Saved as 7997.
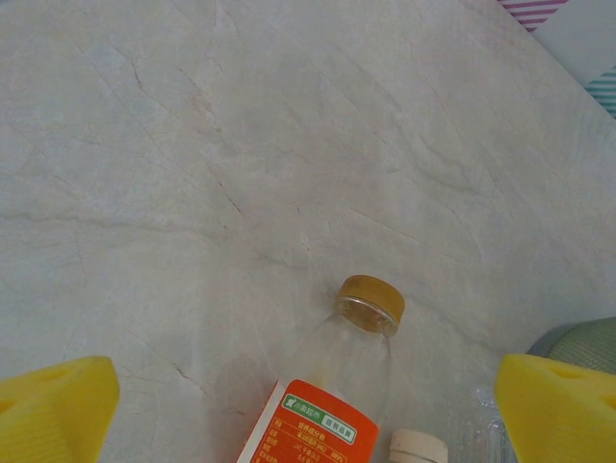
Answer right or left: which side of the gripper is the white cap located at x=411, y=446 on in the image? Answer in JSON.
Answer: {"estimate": "right"}
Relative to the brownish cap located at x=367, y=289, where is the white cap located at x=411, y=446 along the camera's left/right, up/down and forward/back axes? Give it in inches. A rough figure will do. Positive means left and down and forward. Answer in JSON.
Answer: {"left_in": -1, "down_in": 4, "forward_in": 0}
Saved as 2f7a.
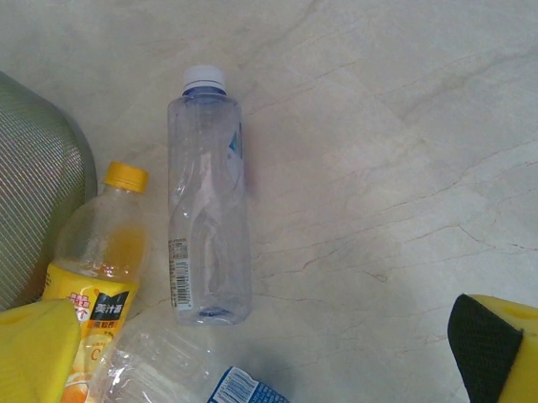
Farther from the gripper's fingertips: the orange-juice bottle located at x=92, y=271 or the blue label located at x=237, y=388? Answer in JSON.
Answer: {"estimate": "orange-juice bottle"}
